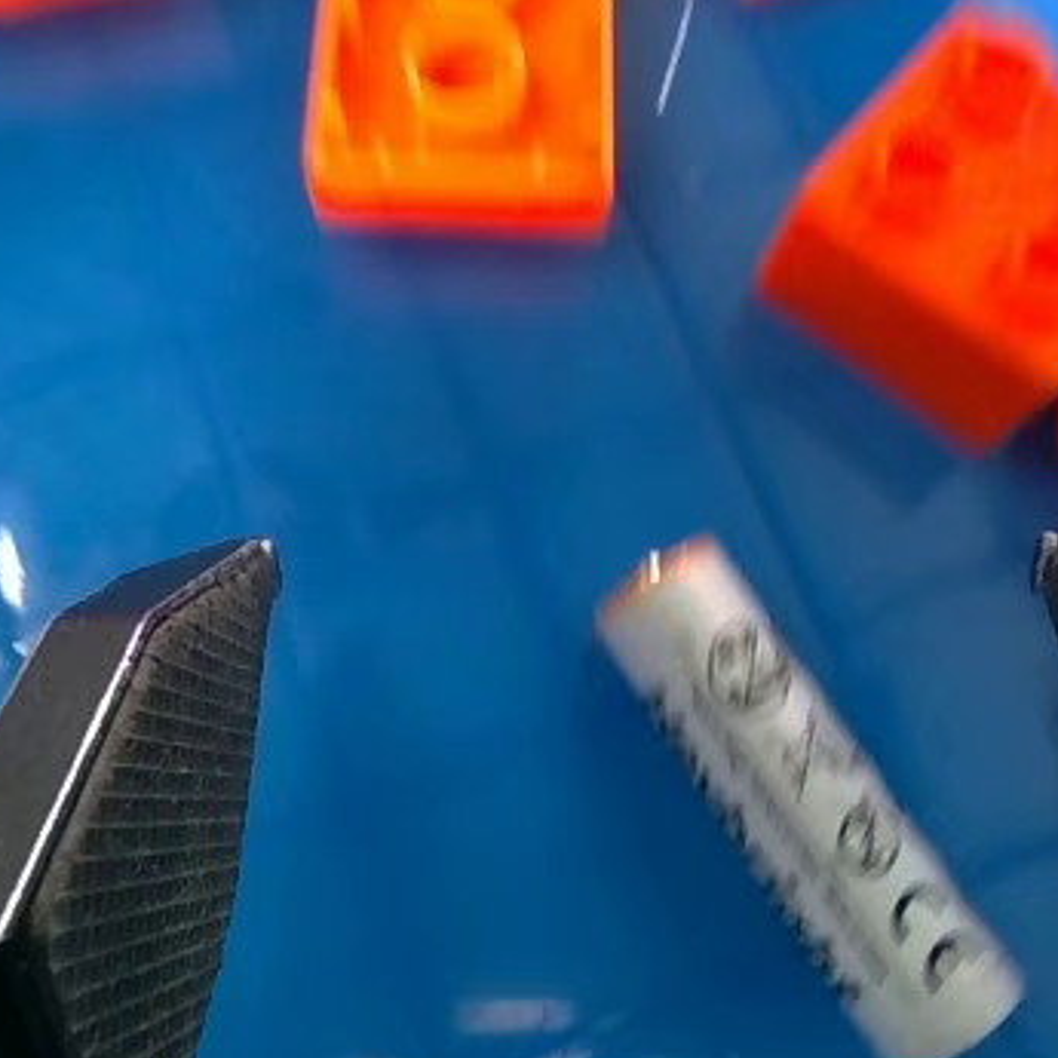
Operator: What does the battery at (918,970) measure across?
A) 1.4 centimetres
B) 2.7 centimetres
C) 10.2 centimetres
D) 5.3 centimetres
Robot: A)
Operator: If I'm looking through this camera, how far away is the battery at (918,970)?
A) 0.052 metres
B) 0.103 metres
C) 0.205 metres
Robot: B)
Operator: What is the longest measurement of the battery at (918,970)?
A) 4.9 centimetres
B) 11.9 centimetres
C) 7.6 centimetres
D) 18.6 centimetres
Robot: A)
